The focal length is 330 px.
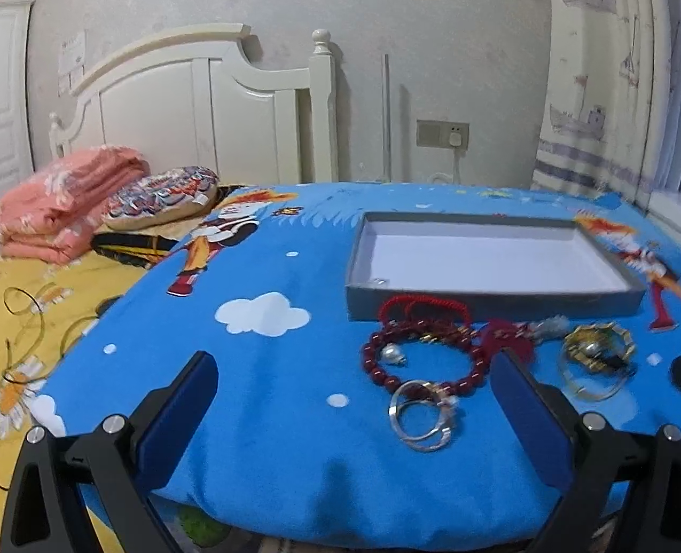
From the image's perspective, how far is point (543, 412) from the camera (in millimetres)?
70

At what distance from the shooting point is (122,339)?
0.256m

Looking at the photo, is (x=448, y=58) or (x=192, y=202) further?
(x=448, y=58)

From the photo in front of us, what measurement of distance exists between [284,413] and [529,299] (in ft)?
0.667

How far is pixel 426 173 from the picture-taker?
1050 mm

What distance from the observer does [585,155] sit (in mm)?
623

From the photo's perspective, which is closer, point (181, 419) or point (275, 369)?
point (181, 419)

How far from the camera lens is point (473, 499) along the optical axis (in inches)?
5.21

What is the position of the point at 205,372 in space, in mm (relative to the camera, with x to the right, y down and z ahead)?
(-46, 33, 102)

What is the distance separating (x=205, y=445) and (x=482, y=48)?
3.838ft

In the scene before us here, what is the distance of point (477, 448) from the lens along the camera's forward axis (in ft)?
0.525

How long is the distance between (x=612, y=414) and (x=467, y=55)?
1.067m

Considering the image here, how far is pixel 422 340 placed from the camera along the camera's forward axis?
243 millimetres

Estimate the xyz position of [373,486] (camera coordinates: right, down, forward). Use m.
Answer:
(0.016, 0.111, 0.148)

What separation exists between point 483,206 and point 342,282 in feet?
1.029

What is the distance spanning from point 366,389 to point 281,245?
24.8 cm

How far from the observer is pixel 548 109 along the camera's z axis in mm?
677

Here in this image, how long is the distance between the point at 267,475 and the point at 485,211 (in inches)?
18.57

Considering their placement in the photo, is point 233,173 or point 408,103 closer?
point 408,103

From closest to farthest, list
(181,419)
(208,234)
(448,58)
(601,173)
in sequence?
(181,419)
(208,234)
(601,173)
(448,58)

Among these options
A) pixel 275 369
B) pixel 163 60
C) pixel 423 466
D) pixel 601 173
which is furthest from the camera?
pixel 163 60

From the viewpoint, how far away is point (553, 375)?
0.195 m

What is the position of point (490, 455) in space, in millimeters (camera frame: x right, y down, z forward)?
(84, 104, 154)
